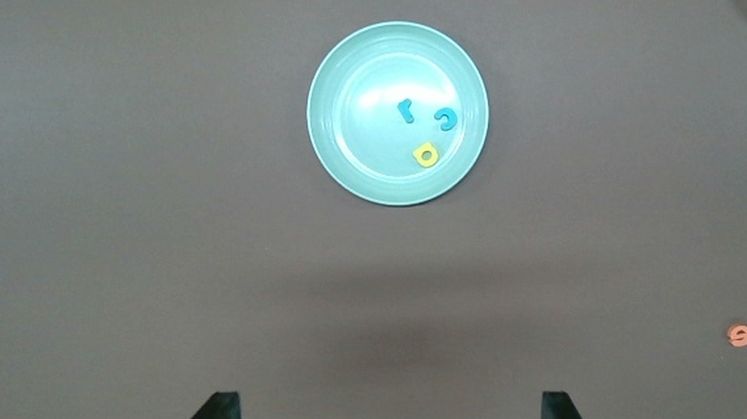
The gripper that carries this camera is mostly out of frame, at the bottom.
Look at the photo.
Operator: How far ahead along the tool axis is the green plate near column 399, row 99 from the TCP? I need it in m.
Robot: 0.420 meters
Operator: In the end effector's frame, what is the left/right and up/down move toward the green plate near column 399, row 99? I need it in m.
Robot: left: 0.019 meters, up: 0.151 meters
